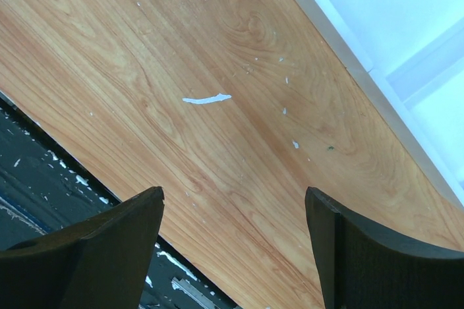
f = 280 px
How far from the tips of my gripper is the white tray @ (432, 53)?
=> About 15.5 centimetres from the white tray @ (432, 53).
